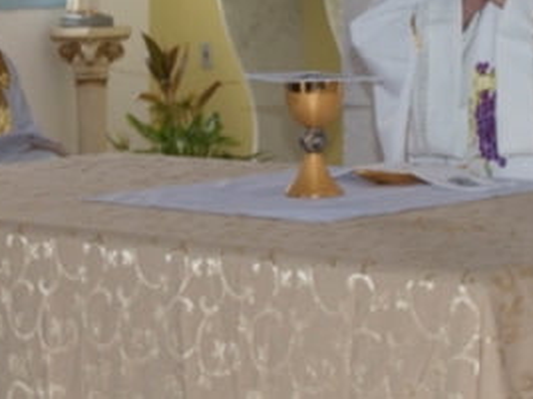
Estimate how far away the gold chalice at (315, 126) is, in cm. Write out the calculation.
Edge pixels: (313, 79), (315, 199)
True span ≈ 17.8 cm
Span in the image = √((315 − 313)² + (199 − 79)²) = 120 px
Focal length ≈ 2010 px
Distance = focal length × true span / span in the image = 2010 × 17.8 / 120 = 298.1 cm
